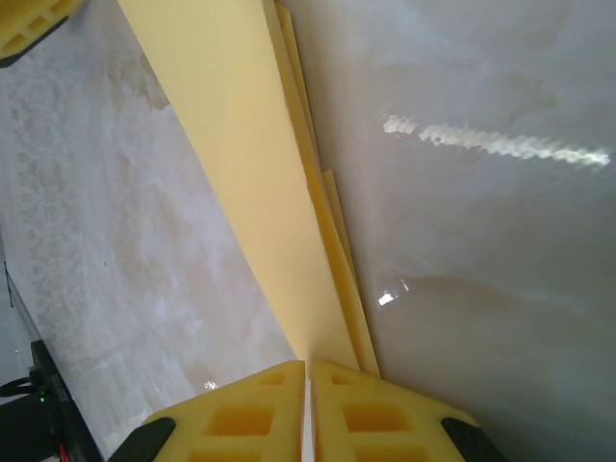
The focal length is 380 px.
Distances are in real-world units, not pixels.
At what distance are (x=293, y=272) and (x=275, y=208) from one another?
0.051 feet

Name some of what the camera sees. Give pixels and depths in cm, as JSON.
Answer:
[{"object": "paper", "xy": [250, 164], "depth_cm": 9.1}]

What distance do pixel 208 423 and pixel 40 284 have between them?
0.367m

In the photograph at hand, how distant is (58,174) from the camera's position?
244 mm

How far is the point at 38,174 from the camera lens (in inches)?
11.37

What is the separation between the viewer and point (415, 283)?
0.071 meters

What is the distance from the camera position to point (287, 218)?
85mm

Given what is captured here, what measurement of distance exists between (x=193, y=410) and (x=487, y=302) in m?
0.054

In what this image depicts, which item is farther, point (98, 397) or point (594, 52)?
point (98, 397)

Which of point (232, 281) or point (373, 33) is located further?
point (232, 281)

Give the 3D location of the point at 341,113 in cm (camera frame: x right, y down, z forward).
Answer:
(0.7, -2.5, 7.7)

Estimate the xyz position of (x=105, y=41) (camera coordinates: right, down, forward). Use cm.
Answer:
(-8.5, -8.1, 15.6)

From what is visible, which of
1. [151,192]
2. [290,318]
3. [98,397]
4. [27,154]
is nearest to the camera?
[290,318]

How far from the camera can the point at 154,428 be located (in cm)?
6.0

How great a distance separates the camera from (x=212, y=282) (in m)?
0.123

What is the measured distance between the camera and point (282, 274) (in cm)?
9.2

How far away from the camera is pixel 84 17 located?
6.68 inches
